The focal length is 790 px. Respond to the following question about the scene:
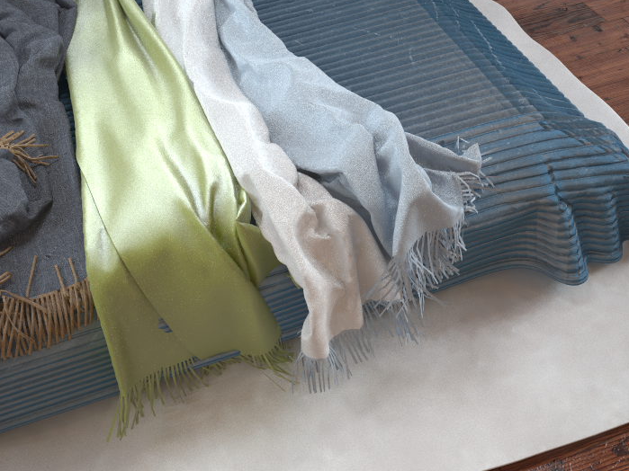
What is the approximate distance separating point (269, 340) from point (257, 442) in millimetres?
174

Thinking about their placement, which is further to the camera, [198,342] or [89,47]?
[89,47]

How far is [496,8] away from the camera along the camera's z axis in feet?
7.82

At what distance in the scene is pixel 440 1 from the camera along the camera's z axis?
1970 millimetres

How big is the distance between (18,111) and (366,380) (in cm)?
90

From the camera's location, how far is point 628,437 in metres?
1.45

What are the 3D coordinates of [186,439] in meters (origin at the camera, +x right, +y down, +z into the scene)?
(-0.23, 0.36, 1.52)

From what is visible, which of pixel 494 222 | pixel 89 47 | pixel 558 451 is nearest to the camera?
pixel 558 451

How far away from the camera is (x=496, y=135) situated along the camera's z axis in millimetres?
1572

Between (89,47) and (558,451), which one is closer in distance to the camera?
(558,451)

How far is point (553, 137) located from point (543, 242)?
0.68 ft

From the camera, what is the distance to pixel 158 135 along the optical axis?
153 centimetres

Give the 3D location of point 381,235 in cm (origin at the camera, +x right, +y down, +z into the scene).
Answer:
(12, 0, 143)

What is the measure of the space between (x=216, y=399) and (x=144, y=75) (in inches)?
27.3

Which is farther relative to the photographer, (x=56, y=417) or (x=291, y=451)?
(x=56, y=417)

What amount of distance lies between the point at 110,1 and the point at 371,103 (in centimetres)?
84

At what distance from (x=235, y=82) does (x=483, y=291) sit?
27.4 inches

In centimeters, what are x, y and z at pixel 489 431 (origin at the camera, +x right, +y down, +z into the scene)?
(30, 33, 145)

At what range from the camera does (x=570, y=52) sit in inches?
87.8

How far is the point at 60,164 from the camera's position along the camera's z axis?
1.60 metres

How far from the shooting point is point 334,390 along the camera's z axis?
155cm

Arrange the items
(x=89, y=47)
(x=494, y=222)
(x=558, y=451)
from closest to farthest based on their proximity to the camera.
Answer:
(x=558, y=451) < (x=494, y=222) < (x=89, y=47)

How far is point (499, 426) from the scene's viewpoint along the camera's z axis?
1.46 meters
